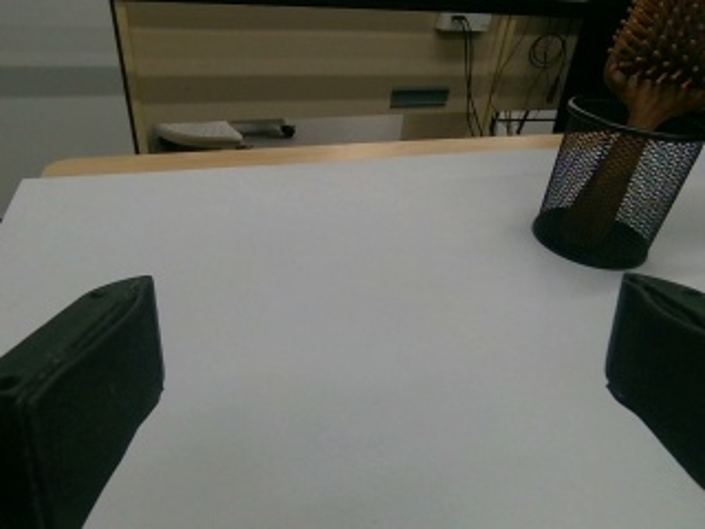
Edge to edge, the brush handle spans twenty-five millimetres.
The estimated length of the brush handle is eighty millimetres.
